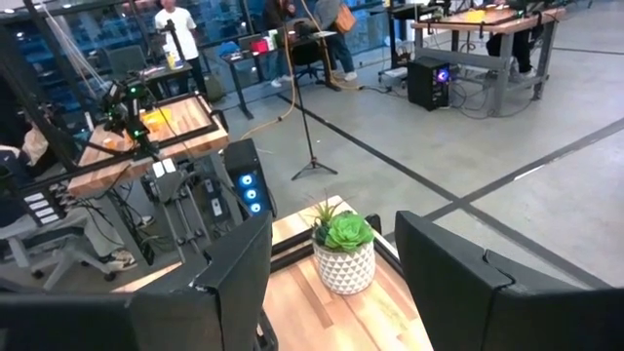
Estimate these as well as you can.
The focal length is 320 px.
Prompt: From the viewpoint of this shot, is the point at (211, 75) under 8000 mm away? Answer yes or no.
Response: Yes.

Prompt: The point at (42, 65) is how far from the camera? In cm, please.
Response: 364.6 cm.

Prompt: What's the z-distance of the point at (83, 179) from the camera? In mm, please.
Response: 1520 mm.

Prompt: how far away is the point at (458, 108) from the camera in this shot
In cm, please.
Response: 354.8 cm.

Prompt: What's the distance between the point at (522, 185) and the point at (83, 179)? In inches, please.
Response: 106.6 in.

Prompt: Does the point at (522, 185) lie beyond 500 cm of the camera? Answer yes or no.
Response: No.

